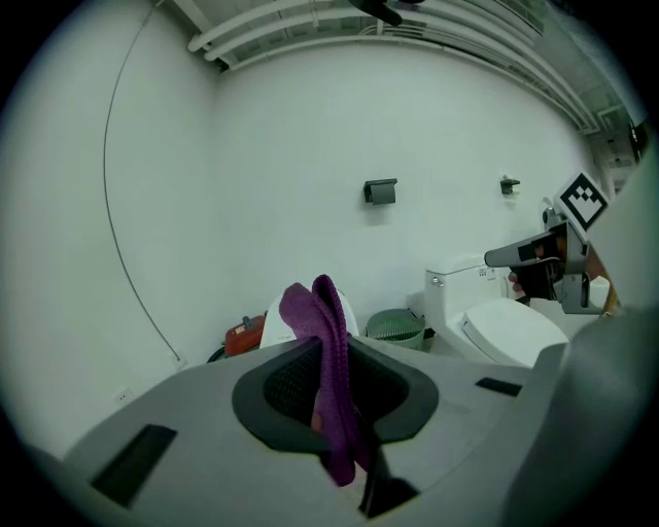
Question: What distance separates the cloth seen at [326, 360] from the camera?
Answer: 9.6 cm

Question: Between pixel [382, 310] and pixel [251, 324], which is further from where the shot was taken?
Answer: pixel [382, 310]

Question: Between the cloth seen at [326, 360] and pixel [434, 143], what's the distance?
Answer: 131.9 cm

Question: Need depth of pixel [303, 126] from the camera.
Answer: 83.5 cm

Question: please estimate depth for pixel [434, 143]
Answer: 78.4 cm

Question: What depth does the camera see pixel [359, 207] at?
Answer: 90.7 cm

